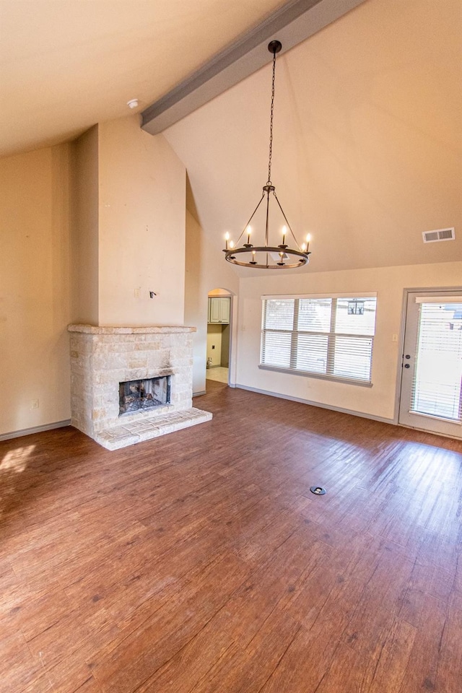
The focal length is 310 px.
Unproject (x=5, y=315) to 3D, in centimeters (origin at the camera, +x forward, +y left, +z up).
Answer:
(379, 275, 38)

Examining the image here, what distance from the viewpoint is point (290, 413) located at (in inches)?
214

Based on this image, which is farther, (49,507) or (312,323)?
(312,323)

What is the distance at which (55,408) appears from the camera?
434 centimetres

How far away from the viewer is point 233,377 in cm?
731

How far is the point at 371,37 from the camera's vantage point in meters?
2.61

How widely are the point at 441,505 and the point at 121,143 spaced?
5423 mm

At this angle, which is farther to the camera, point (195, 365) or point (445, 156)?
point (195, 365)

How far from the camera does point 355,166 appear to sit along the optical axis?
3672 millimetres

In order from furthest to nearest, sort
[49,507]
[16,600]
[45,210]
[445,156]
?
[45,210]
[445,156]
[49,507]
[16,600]

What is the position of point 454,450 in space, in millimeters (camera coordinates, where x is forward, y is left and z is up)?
(4078, -2938, -1362)

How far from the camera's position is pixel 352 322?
17.7 ft

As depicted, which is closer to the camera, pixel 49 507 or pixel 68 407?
pixel 49 507

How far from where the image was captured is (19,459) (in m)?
3.42

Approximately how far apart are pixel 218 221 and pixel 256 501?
462cm

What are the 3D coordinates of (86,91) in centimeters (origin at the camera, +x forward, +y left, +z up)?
(268, 125, 220)

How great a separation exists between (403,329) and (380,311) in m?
0.47

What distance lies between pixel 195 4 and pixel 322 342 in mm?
4753

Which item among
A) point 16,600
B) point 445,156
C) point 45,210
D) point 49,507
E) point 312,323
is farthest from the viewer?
point 312,323

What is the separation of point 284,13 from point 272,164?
63.3 inches

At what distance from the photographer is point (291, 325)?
6262 mm

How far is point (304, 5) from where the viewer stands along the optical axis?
7.97ft

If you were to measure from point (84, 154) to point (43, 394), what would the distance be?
323 cm
